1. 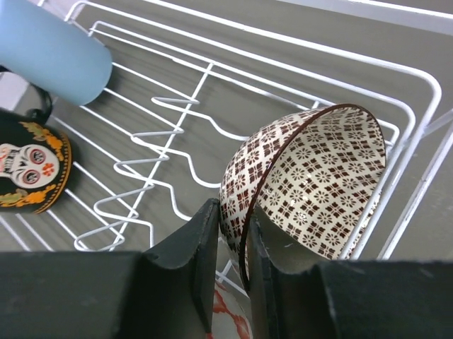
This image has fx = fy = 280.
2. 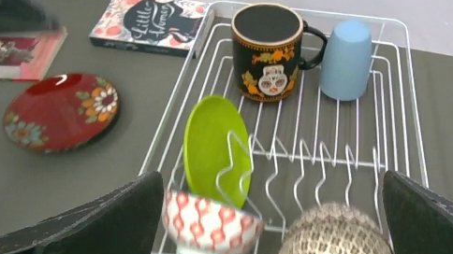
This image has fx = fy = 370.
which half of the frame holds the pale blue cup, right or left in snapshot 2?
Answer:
right
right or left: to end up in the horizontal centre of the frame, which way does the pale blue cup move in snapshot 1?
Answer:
right
